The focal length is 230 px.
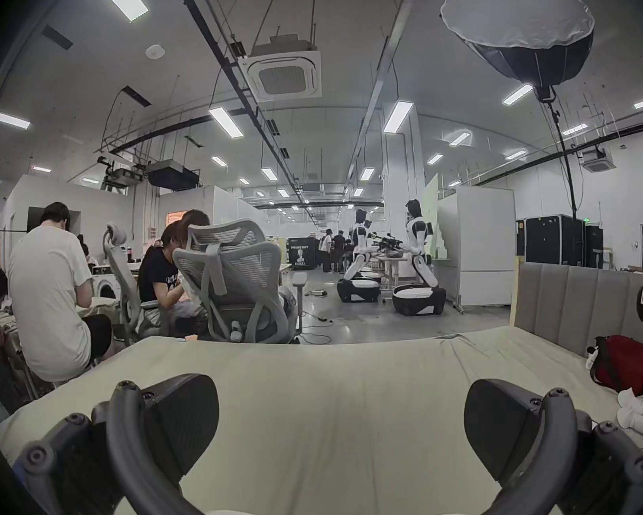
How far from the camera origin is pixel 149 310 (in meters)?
1.129

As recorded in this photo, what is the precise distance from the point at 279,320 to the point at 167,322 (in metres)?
0.757

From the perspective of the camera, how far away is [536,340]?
25.42 inches

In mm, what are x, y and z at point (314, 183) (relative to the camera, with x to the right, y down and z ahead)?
(-317, -2890, 8555)

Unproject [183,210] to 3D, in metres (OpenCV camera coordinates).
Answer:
(-4.375, -1.531, 6.235)

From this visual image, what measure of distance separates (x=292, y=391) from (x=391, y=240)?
241.9 cm

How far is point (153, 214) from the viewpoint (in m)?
5.972

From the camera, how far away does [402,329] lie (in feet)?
7.396

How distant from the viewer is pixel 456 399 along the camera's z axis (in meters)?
0.460

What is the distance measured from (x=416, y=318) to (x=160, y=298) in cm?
263.6

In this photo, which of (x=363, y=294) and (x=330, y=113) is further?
(x=330, y=113)

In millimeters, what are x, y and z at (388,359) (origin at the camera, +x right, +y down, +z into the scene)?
(246, 383, 762)

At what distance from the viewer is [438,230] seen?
3.444 metres

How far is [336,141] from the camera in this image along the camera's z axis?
6849 mm

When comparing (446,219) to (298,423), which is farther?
(446,219)

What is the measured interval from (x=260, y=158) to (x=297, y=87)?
4.706 m

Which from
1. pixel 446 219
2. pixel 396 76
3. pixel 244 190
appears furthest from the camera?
pixel 244 190

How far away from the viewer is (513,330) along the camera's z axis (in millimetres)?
817

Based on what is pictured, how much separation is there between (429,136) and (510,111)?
8.886 feet

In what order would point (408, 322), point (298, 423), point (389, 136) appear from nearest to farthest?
1. point (298, 423)
2. point (408, 322)
3. point (389, 136)

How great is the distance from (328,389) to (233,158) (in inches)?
308.70

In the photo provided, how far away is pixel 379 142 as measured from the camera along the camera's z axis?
621.7cm

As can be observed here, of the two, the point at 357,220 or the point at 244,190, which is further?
the point at 244,190
